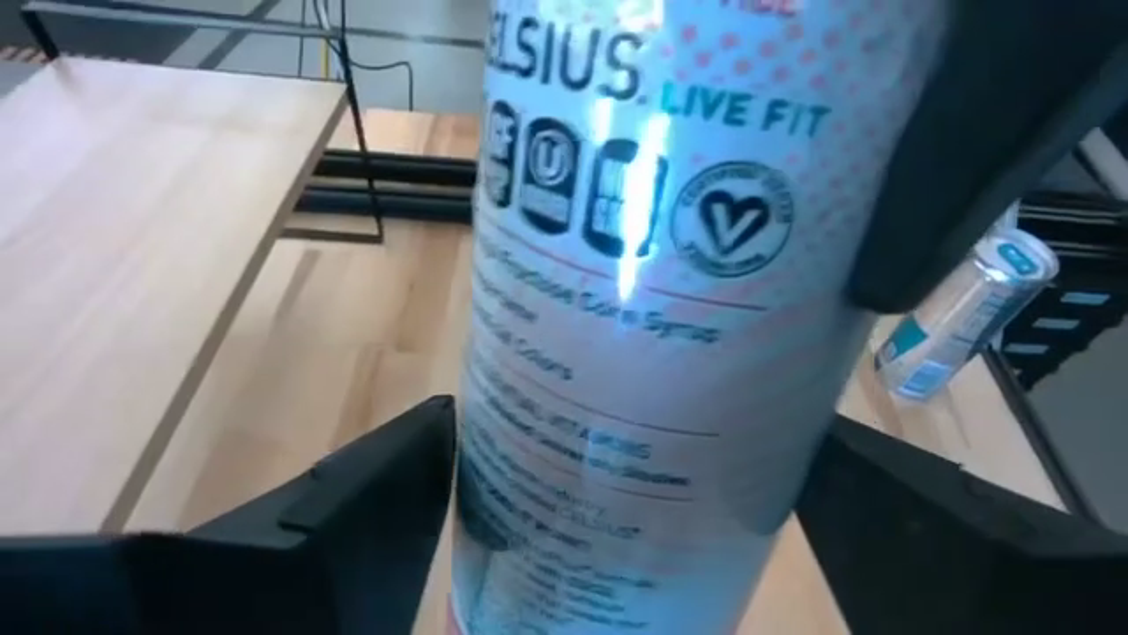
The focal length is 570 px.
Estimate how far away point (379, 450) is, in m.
0.080
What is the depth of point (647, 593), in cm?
8.3
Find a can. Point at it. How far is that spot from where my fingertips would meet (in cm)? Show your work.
Where the fingertips would meet: pixel (621, 423), depth ~ 11.0 cm
Can: pixel (1009, 270), depth ~ 35.1 cm
Ahead = object depth - fingertip depth = 35.1 - 11.0 = 24.1 cm
Right of the fingertips ~ 26.3 cm
Down from the fingertips ~ -5.2 cm
Total distance = sqrt(ahead**2 + right**2 + down**2) = sqrt(24.1**2 + 26.3**2 + (-5.2)**2) = 36.0 cm
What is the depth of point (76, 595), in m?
0.036
